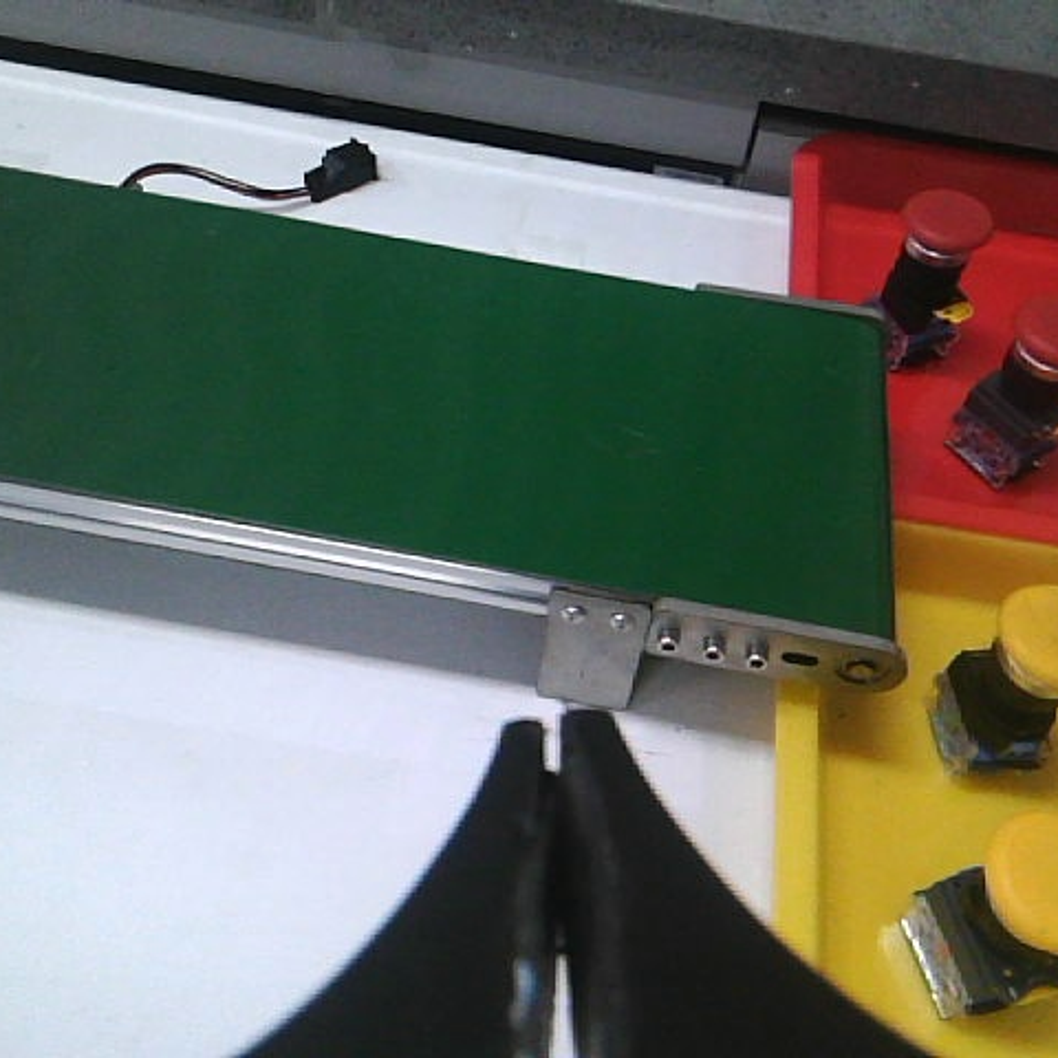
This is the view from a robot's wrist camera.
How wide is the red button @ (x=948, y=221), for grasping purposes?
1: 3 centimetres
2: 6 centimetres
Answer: 1
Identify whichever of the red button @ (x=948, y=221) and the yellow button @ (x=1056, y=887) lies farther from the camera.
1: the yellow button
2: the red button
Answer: 2
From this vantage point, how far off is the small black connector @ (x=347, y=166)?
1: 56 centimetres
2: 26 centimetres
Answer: 1
